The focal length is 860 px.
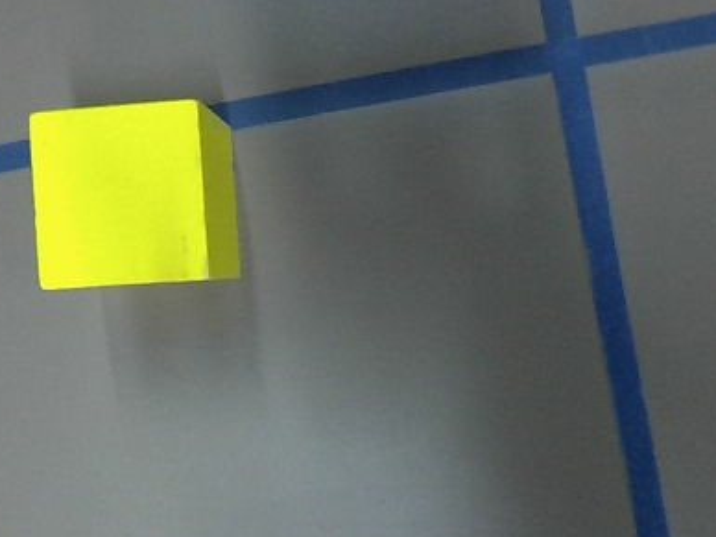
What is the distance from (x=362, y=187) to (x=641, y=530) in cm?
14.1

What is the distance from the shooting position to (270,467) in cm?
28.4

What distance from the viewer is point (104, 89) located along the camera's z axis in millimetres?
288

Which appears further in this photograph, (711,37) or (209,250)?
(711,37)

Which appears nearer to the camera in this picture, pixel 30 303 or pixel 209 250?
pixel 209 250

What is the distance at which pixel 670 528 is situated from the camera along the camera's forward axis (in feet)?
0.911

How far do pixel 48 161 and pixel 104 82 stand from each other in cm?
6.0

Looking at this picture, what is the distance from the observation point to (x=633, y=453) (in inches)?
10.97

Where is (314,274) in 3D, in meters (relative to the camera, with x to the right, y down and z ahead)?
(-0.014, 0.002, 0.284)

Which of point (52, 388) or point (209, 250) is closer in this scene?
point (209, 250)

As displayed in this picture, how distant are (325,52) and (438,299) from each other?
0.296 feet

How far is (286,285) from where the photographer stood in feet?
0.933

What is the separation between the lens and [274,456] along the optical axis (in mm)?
284

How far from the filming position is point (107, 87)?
0.945 feet

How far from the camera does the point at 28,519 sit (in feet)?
0.941

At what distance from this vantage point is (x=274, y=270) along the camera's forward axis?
0.285 metres

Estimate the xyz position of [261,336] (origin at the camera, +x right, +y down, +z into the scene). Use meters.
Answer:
(-0.032, 0.023, 0.284)

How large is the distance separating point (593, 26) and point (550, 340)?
0.102 meters

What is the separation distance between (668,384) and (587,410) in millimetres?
26

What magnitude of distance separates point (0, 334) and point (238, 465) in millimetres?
94

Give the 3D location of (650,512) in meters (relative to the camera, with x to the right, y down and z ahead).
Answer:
(0.092, 0.077, 0.278)
